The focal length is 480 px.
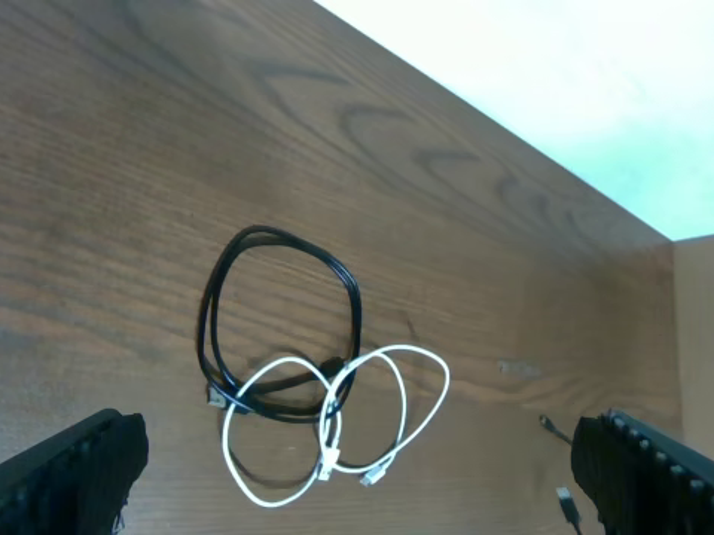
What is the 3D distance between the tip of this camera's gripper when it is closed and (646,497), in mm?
50

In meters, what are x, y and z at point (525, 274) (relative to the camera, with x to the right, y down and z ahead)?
(0.216, 0.009, 0.616)

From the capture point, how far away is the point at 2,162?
0.291m

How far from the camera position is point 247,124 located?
0.397 meters

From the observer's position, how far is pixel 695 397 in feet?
2.810

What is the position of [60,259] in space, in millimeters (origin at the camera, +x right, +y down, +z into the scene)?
(-185, -5, 303)

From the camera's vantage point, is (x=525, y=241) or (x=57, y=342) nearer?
(x=57, y=342)

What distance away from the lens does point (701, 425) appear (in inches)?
33.12

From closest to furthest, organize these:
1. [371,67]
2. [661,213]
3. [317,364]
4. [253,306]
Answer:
[253,306] < [317,364] < [371,67] < [661,213]

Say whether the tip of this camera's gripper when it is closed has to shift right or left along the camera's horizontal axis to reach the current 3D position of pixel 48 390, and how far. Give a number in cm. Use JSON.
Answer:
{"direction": "left", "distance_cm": 18.5}

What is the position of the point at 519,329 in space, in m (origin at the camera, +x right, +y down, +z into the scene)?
(0.200, 0.076, 0.591)

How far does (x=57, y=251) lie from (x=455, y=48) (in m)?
0.415

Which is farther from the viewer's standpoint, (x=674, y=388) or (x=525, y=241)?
(x=674, y=388)

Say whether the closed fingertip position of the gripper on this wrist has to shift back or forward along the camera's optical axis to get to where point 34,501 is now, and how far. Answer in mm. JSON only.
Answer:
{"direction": "back", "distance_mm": 28}

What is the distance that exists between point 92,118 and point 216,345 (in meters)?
0.177

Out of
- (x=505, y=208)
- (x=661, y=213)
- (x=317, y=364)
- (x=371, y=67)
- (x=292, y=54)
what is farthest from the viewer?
(x=661, y=213)

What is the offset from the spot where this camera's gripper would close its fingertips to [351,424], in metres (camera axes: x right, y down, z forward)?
(-0.005, 0.103, 0.326)

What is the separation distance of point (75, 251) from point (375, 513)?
1.051ft

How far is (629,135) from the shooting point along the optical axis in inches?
24.43

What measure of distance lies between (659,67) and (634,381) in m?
0.492

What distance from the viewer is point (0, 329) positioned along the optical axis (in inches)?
11.02

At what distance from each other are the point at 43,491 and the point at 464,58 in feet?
1.768

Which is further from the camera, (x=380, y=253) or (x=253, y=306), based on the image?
(x=380, y=253)

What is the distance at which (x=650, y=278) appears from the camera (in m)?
0.857

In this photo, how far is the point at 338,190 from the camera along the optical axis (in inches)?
17.57

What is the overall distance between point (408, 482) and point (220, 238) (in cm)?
28.1

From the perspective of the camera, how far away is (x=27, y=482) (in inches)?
2.56
